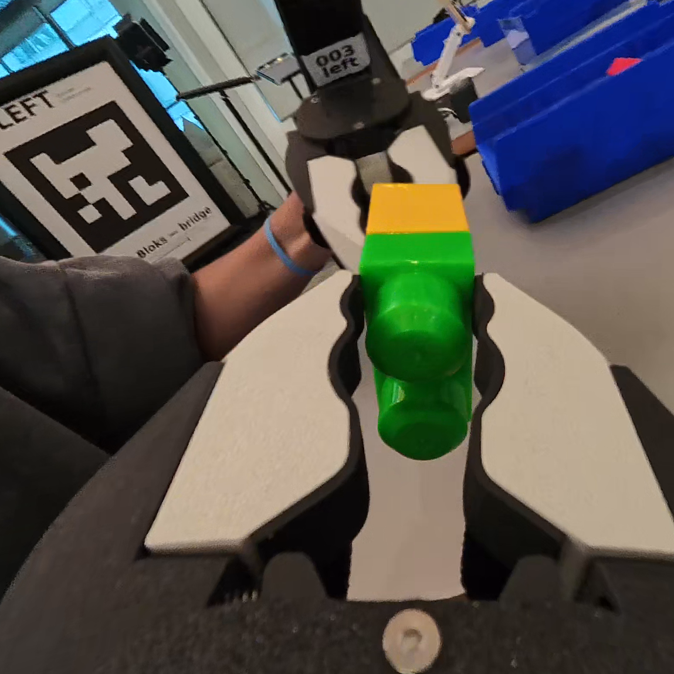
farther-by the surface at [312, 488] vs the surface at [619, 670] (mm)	27
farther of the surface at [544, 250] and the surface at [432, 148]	surface at [544, 250]
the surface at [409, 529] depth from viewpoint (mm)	284
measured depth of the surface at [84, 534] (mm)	71
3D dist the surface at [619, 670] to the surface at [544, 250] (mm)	430
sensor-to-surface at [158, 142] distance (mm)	720
